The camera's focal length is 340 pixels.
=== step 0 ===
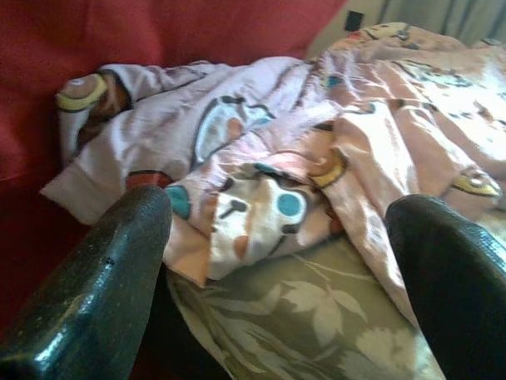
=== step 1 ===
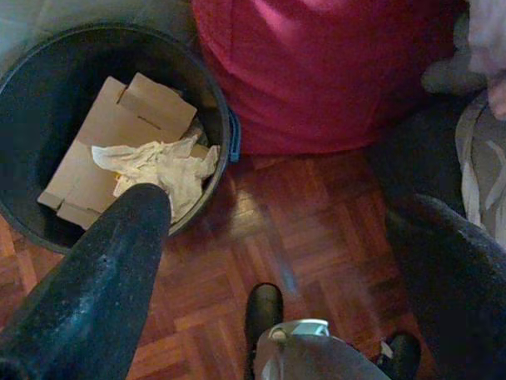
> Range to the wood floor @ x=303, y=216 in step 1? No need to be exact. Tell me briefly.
Somewhere near 651 mm.
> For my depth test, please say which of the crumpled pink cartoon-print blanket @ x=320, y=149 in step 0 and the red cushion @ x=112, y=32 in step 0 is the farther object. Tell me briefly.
Farther: the crumpled pink cartoon-print blanket
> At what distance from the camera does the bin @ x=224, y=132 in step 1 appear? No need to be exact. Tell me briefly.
Roughly 403 mm from the viewpoint.
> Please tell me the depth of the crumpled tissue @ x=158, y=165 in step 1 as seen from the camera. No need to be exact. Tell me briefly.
Roughly 510 mm from the viewpoint.
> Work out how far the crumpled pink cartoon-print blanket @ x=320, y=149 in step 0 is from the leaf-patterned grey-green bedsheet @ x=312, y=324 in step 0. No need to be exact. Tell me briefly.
About 219 mm.
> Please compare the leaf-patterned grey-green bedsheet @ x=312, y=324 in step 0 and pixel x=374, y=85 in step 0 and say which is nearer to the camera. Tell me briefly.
Going with the leaf-patterned grey-green bedsheet @ x=312, y=324 in step 0.
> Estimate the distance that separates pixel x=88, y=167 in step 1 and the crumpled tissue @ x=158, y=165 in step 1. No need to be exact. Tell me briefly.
Best guess: 103 mm.
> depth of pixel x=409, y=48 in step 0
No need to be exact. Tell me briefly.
It's roughly 1030 mm from the lens.
